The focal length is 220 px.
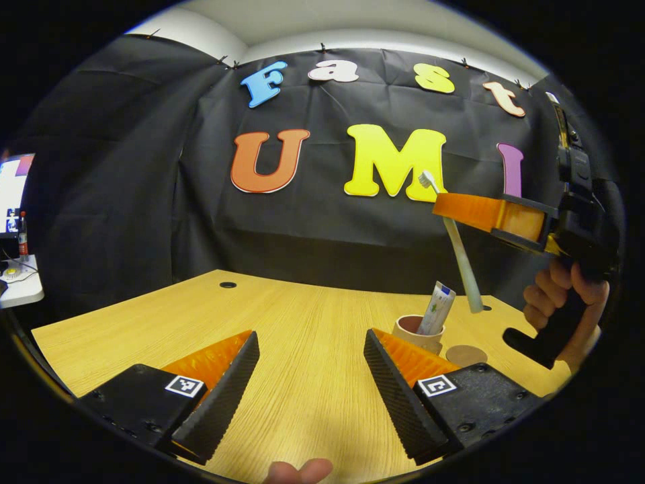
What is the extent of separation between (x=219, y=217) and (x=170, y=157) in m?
0.350

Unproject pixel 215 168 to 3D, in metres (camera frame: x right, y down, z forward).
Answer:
(-0.402, -0.319, 0.697)

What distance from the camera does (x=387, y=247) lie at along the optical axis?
26.05 inches

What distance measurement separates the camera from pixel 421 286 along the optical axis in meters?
0.657

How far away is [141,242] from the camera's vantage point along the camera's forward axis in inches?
21.19

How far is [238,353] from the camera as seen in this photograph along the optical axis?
0.344ft

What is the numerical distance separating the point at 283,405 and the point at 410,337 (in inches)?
7.14

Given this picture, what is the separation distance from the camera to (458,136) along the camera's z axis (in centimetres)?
59.2

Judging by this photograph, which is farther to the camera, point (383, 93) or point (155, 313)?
point (383, 93)

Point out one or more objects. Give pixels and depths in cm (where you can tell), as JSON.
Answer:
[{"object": "toothbrush", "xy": [459, 249]}, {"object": "toothpaste", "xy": [437, 308], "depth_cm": 23.0}, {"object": "coaster", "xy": [467, 354], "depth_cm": 27.5}, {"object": "desk", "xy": [177, 323], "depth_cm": 31.3}, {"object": "cup", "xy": [417, 331]}]

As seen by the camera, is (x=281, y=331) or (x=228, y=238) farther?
(x=228, y=238)

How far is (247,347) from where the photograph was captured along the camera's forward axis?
11.5 centimetres

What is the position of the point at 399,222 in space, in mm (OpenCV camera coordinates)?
(246, -70, 653)

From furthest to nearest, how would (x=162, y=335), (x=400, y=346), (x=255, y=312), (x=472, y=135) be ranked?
(x=472, y=135) > (x=255, y=312) > (x=162, y=335) > (x=400, y=346)

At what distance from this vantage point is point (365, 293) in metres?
0.636

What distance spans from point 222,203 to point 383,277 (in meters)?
0.647

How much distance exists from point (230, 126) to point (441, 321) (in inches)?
38.18

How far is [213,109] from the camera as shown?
0.675 metres
